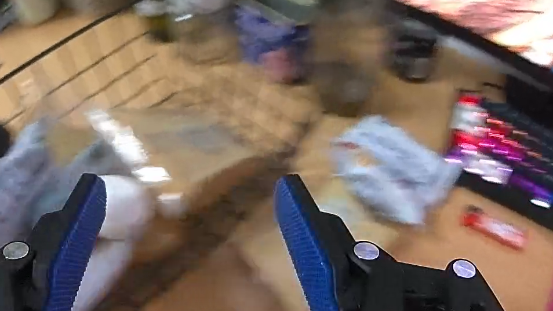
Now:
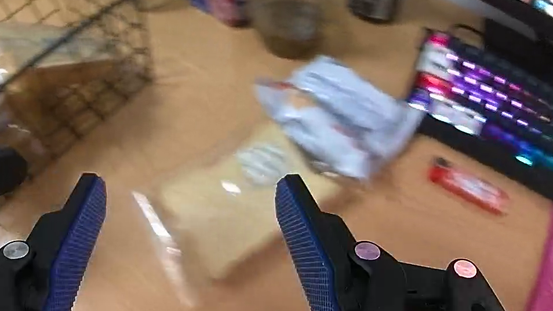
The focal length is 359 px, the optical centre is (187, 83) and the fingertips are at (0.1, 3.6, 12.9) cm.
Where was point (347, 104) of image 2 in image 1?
[400, 161]
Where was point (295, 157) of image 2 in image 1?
[359, 209]
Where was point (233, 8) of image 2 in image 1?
[290, 68]
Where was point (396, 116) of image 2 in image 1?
[437, 170]
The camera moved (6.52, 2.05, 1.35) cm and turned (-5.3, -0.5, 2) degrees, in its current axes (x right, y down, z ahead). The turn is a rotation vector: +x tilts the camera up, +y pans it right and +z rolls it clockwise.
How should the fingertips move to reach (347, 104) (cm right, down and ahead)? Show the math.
Same point in image 1: (400, 161)
Lens distortion: too large to triangulate
Estimated depth ≈ 26.2 cm
Right of the camera ≈ 12.6 cm
Down from the camera ≈ 1.6 cm
Offset = (right, down, depth) − fingertips = (12.6, 1.6, 26.2) − (0.1, 3.6, 12.9) = (12.5, -2.0, 13.3) cm
Would closing now pinch that exact spot? no
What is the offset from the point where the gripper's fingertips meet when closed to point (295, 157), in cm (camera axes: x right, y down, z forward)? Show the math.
Same point in image 1: (359, 209)
Lens distortion: too large to triangulate
Estimated depth ≈ 24.6 cm
Right of the camera ≈ 7.8 cm
Down from the camera ≈ 5.3 cm
Offset = (right, down, depth) − fingertips = (7.8, 5.3, 24.6) − (0.1, 3.6, 12.9) = (7.7, 1.7, 11.7) cm
Would closing now pinch that exact spot? no
